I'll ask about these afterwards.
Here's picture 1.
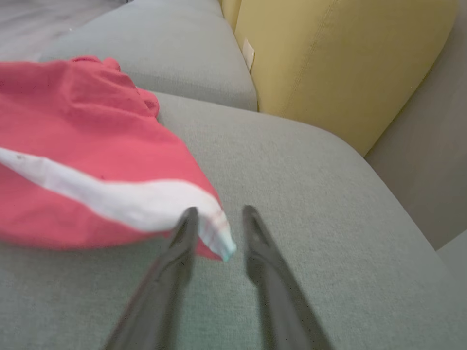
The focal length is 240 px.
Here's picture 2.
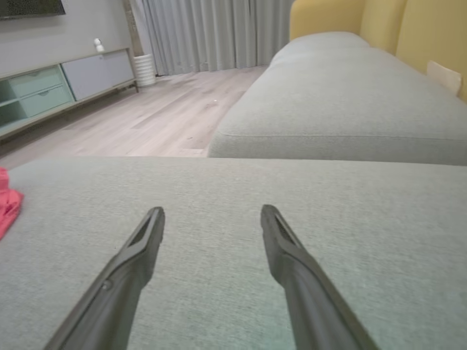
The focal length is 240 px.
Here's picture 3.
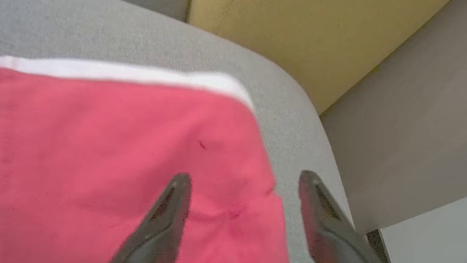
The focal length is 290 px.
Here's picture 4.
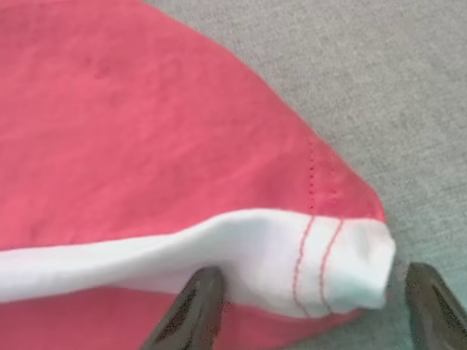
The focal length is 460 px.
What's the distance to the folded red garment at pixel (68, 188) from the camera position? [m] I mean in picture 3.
0.173 metres
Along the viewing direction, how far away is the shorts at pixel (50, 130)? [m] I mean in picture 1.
0.183 metres
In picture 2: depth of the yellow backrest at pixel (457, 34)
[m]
0.686 metres
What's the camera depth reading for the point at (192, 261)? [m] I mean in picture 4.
0.104 metres
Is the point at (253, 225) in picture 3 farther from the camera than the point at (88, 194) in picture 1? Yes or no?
Yes
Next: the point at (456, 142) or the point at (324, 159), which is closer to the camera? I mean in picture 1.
The point at (324, 159)
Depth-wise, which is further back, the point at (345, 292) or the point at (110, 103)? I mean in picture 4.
The point at (110, 103)
